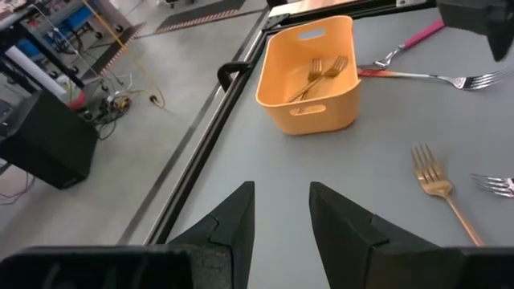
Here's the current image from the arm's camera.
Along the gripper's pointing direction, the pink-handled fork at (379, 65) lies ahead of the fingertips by 14.0 in.
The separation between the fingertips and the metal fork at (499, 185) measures 11.0 in.
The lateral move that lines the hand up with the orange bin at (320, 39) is 3.8 in to the right.
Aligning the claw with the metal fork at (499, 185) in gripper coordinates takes 9.1 in to the right and 2.8 in down.
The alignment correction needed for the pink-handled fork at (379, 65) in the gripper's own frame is 7.4 in to the right and 1.4 in up.
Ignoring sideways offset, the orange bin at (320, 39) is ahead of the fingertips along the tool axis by 16.0 in.
